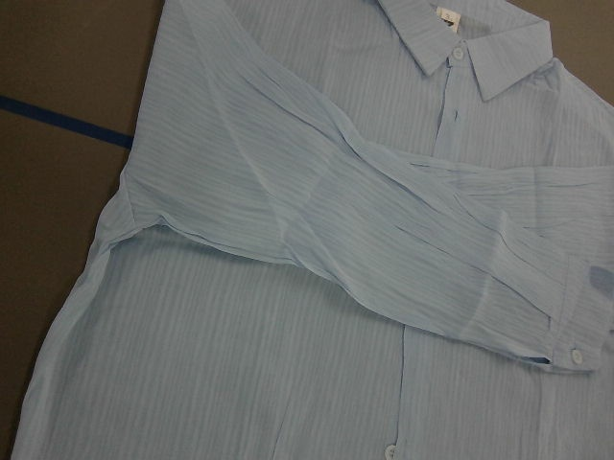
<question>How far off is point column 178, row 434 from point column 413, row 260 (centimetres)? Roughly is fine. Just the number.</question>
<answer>22</answer>
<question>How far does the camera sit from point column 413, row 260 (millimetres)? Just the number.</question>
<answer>378</answer>
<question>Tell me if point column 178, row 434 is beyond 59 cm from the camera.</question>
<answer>no</answer>
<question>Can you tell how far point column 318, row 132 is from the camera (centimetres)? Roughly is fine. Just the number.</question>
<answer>38</answer>
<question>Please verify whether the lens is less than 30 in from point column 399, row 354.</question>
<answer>yes</answer>
